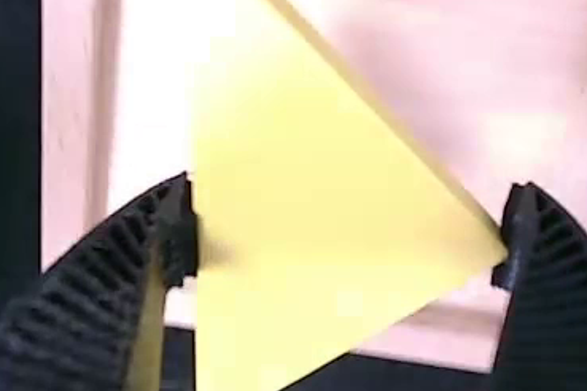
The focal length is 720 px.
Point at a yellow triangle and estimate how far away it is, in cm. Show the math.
Pixel: (338, 231)
Endpoints: (192, 173), (442, 169)
Size in pixels = sqrt((442 - 192)^2 + (173 - 169)^2) = 250 px
True size: about 3.9 cm
Distance = focal length * true size / size in pixels = 720 * 3.9 / 250 = 11.2 cm
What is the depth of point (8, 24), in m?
0.152
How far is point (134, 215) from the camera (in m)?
0.114
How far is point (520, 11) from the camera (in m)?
0.144
